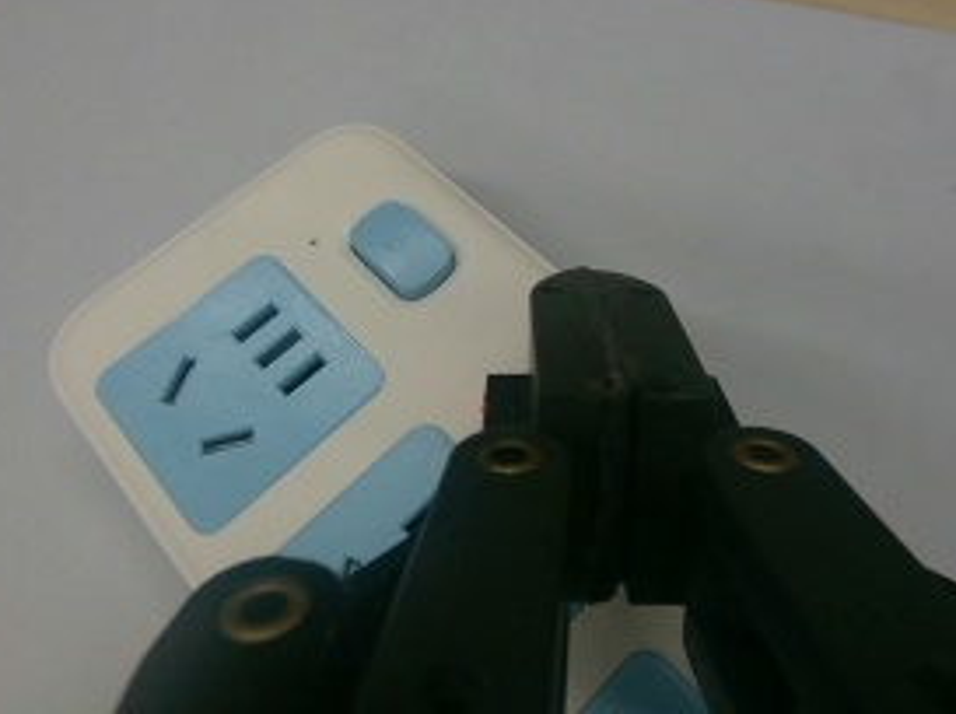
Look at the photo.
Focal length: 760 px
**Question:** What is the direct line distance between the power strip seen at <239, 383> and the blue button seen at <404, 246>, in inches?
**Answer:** 1.3 in

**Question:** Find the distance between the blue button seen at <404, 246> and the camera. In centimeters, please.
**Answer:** 12.6 cm

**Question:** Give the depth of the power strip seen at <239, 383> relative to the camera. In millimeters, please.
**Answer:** 117 mm

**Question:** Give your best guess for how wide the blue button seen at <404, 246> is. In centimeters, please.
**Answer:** 1.2 cm

